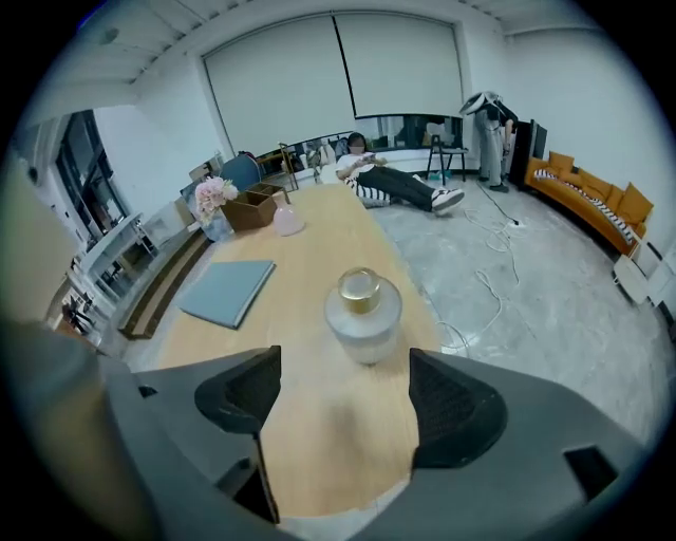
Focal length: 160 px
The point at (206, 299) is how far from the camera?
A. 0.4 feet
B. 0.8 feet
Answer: B
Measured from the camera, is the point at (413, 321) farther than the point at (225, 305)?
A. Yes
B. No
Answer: B
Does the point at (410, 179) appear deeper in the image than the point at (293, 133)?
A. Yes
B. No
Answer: B
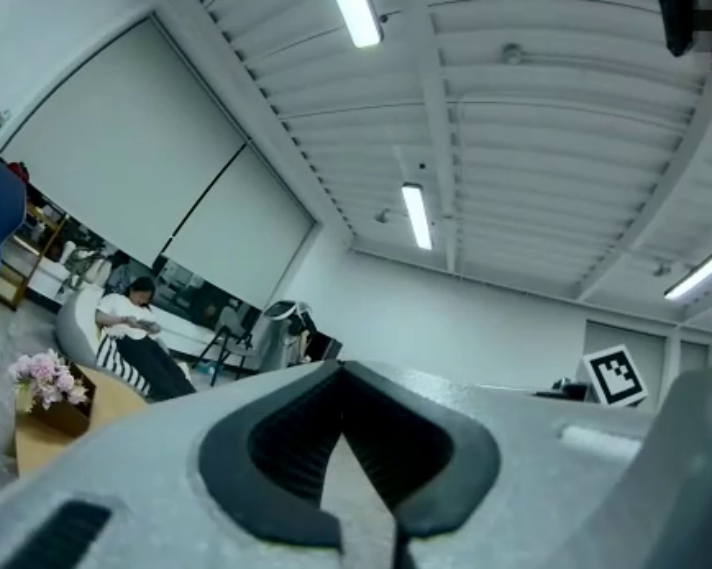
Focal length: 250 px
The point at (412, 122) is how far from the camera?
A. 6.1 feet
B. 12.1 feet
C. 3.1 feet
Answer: A
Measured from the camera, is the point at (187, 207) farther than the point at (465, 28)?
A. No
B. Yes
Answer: B
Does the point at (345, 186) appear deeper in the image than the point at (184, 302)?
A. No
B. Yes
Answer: B
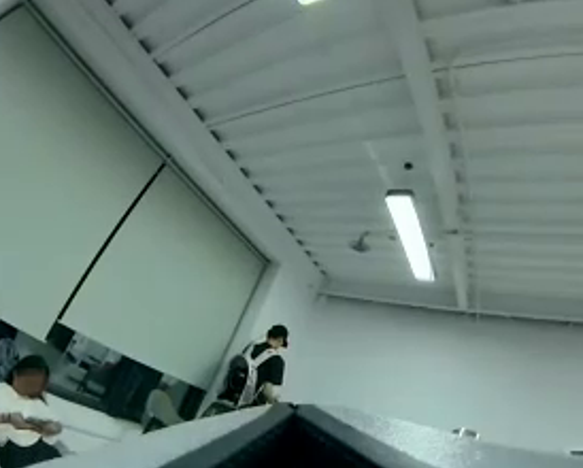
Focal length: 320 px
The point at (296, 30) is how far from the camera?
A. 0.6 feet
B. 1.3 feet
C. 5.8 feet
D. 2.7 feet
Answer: C
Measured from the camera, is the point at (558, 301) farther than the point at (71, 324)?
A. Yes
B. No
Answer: A
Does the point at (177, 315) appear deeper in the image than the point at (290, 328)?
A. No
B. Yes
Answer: A
